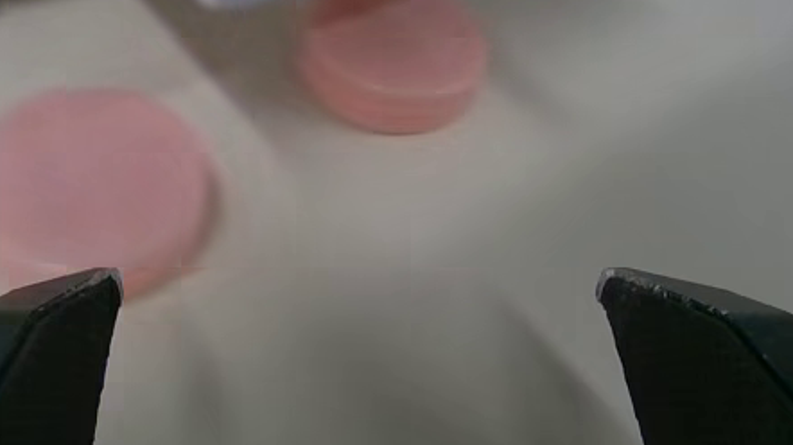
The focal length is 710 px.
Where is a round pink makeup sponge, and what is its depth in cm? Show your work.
Position in the image: (393, 54)
Opposite edges: (303, 42), (486, 68)
Span in pixels = √((486 − 303)² + (68 − 42)²) = 185 px
Real span ≈ 5.5 cm
Depth = focal length × real span ÷ span in pixels = 710 × 5.5 ÷ 185 = 21.1 cm
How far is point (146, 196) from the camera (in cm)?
16.8
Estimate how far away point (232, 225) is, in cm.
17.6
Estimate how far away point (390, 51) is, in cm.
20.6
